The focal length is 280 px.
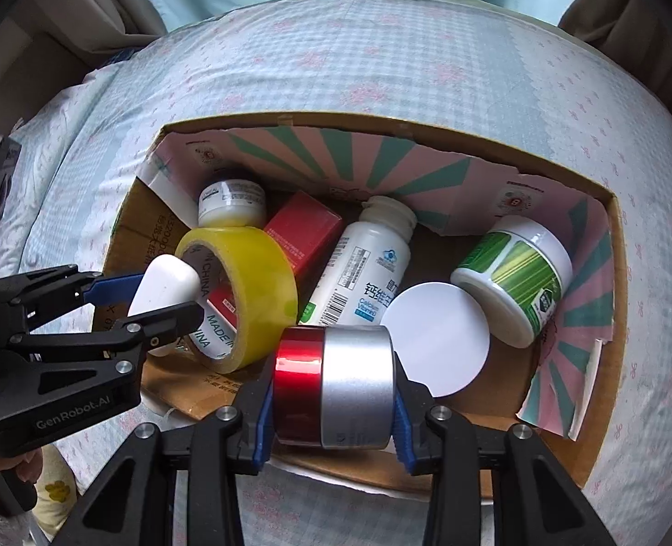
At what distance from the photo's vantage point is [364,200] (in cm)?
20.4

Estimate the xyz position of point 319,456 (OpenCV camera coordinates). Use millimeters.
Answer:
(-7, 79, 103)

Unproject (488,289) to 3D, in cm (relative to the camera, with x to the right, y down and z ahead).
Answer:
(8.2, 0.8, 13.4)

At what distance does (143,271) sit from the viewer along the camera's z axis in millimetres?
176

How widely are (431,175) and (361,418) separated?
132 millimetres

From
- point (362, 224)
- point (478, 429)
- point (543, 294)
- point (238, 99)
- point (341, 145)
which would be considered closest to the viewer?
point (478, 429)

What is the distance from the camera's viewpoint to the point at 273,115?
5.60 inches

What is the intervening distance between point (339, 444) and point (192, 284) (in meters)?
0.113

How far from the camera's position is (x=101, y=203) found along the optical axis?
30.8 cm

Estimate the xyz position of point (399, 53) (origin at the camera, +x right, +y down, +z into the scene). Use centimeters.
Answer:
(8.0, -27.5, 26.3)

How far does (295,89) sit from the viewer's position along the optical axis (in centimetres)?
27.2

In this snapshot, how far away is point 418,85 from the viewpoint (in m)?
0.243

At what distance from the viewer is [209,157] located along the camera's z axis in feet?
0.636

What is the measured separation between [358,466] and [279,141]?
183mm

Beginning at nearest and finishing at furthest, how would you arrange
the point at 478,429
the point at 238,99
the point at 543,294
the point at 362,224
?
the point at 478,429 → the point at 543,294 → the point at 362,224 → the point at 238,99

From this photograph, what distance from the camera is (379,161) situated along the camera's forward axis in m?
0.157

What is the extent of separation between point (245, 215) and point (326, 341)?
12.7 cm

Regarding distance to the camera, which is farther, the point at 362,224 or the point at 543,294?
the point at 362,224

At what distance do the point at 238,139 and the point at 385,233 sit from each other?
0.116 metres

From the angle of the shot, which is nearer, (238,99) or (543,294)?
(543,294)

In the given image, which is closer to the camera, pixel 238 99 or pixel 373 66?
pixel 373 66

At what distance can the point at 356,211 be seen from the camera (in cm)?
21.7

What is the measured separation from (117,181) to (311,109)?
0.998 feet
